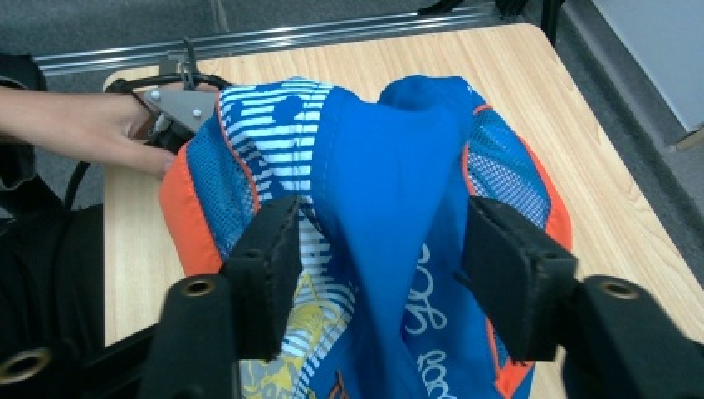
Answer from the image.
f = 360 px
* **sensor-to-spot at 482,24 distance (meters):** 1.379
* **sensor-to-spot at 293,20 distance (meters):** 1.339
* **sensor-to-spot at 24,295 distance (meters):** 0.350
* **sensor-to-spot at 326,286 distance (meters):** 0.125
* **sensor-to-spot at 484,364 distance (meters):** 0.123
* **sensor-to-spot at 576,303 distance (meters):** 0.066
